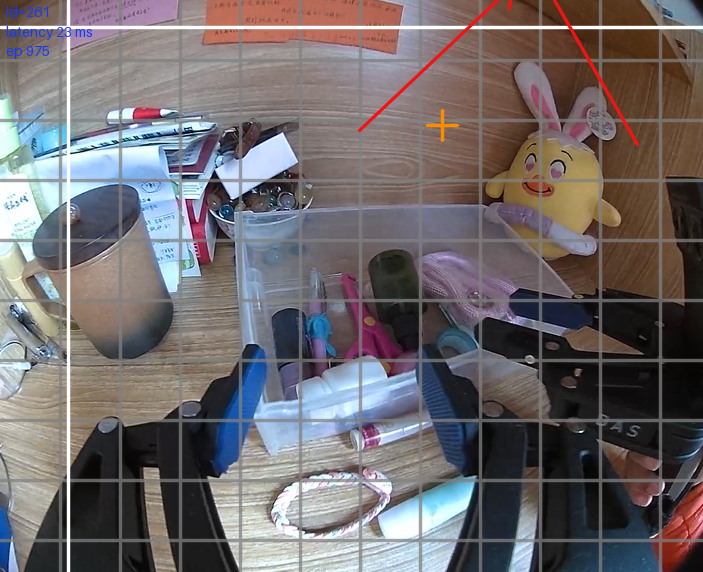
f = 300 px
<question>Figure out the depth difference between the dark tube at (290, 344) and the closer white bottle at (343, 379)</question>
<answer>about 3.6 cm</answer>
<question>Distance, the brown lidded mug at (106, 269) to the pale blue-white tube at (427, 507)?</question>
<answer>about 23.6 cm</answer>
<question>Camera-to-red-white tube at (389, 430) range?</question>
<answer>about 17.5 cm</answer>
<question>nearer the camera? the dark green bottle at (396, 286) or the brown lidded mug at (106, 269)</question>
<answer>the brown lidded mug</answer>
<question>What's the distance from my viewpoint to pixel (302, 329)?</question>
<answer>about 20.5 cm</answer>
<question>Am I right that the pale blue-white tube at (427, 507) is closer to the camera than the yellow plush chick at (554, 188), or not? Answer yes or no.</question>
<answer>yes</answer>
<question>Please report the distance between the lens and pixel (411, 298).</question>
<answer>about 23.0 cm</answer>
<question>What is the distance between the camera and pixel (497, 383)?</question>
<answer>about 22.3 cm</answer>
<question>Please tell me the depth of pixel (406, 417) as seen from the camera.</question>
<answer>about 18.3 cm</answer>
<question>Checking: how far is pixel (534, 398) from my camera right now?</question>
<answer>about 21.3 cm</answer>
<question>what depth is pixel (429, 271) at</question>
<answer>about 25.7 cm</answer>
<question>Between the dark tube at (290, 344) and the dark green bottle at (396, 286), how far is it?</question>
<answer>about 9.4 cm</answer>
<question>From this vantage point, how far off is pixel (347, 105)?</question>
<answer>about 29.2 cm</answer>
